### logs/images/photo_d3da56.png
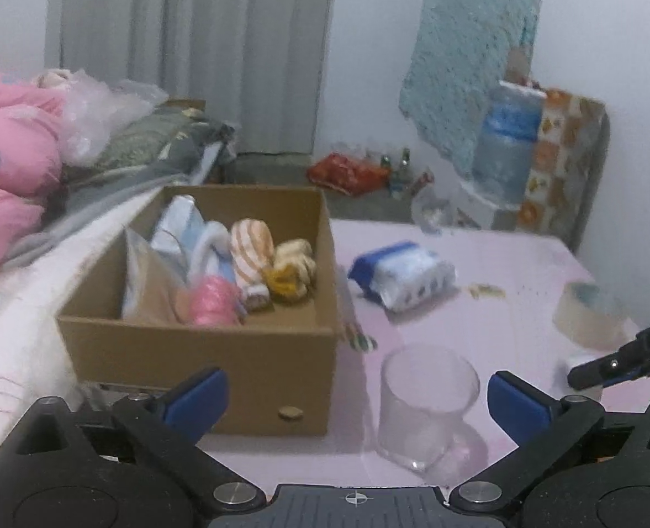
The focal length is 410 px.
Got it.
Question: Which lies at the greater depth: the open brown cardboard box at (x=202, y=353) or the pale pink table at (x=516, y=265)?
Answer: pale pink table

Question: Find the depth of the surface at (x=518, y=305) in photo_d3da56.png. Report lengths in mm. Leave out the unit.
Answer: 518

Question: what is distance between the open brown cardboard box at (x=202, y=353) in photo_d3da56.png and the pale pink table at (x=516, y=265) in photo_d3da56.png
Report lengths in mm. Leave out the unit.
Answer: 536

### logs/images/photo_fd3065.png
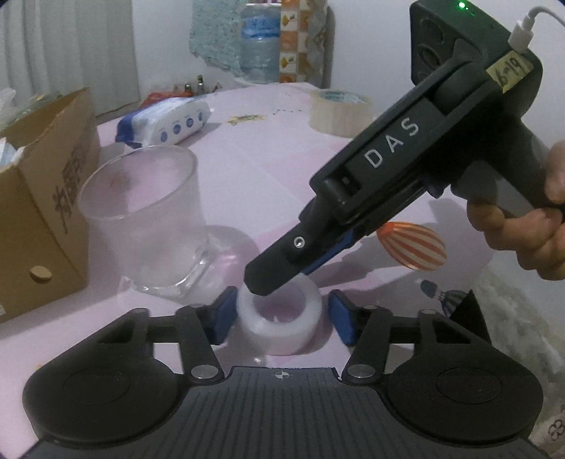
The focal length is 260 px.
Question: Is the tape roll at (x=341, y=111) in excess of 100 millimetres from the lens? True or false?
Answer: true

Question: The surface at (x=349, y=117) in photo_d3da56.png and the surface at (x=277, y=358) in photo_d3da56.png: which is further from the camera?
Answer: surface at (x=349, y=117) in photo_d3da56.png

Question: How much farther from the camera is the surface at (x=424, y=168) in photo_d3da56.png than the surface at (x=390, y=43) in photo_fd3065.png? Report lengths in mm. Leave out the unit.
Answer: 1704

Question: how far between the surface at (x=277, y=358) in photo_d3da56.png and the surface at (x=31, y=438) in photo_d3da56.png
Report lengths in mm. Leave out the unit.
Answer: 207

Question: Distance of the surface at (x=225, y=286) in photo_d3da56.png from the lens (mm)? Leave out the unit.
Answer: 425

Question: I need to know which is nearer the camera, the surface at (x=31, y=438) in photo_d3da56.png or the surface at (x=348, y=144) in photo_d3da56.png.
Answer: surface at (x=31, y=438) in photo_d3da56.png

